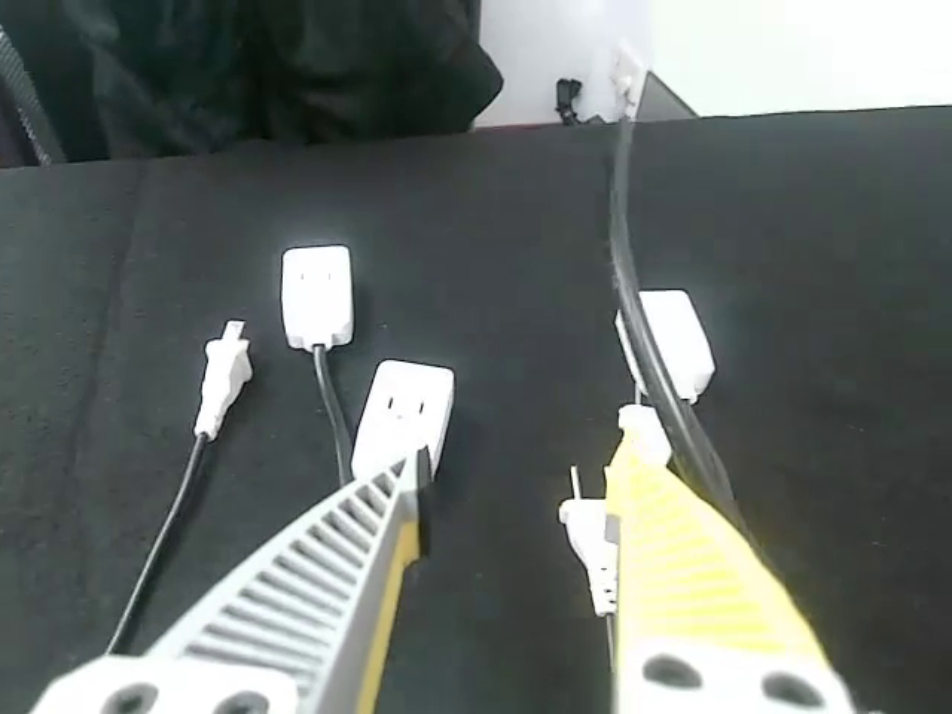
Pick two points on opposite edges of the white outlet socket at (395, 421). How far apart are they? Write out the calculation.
Physical size ≈ 3.2 cm
Edges: (361, 415), (444, 431)
Size in pixels = √((444 - 361)² + (431 - 415)²) = 85 px
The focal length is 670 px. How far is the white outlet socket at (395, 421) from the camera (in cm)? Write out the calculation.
Distance = focal length · physical size / size in pixels = 670 · 3.2 / 85 = 25.2 cm
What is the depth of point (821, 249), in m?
0.37
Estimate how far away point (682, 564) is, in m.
0.10
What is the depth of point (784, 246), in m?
0.38
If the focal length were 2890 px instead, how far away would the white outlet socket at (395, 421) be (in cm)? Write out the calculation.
Distance = focal length · physical size / size in pixels = 2890 · 3.2 / 85 = 108.8 cm
